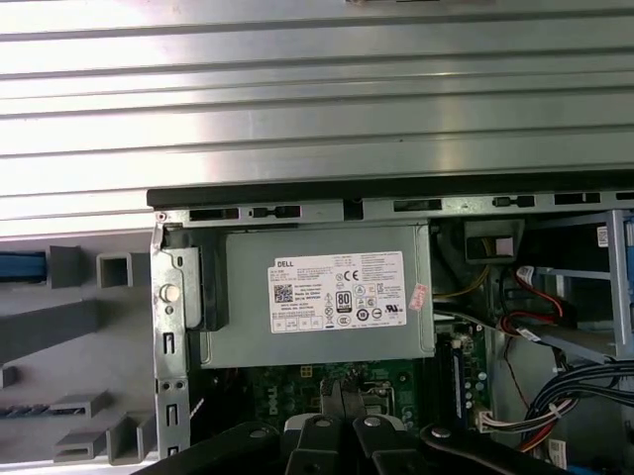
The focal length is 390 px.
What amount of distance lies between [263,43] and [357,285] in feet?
0.929

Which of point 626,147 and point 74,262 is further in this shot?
point 626,147

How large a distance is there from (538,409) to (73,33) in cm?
54.5

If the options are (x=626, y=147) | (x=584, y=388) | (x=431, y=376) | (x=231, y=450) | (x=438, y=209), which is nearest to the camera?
(x=231, y=450)

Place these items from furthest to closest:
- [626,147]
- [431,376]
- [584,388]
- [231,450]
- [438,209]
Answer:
1. [626,147]
2. [431,376]
3. [584,388]
4. [438,209]
5. [231,450]

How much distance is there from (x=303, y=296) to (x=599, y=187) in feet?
0.583

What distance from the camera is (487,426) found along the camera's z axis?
0.337m

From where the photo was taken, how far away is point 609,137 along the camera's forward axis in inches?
15.19

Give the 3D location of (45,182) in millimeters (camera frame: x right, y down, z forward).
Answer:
(-262, -59, 377)

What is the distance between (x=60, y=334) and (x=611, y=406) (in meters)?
0.500

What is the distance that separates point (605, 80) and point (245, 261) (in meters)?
0.408

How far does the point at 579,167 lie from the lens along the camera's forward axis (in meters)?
0.384

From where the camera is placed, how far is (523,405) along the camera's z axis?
1.198 feet

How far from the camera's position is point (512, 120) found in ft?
1.268

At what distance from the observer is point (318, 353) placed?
22.2 cm

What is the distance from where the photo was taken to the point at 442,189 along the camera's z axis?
21.6cm

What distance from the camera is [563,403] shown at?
310 millimetres

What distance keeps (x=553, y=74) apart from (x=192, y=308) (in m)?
0.407

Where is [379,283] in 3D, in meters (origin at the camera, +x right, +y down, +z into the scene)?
(0.037, 0.023, 0.224)

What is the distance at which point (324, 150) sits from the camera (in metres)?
0.383

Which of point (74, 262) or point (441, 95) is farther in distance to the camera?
point (441, 95)

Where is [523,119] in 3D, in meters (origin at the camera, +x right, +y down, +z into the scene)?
(0.207, -0.123, 0.387)

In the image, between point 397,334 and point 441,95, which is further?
point 441,95
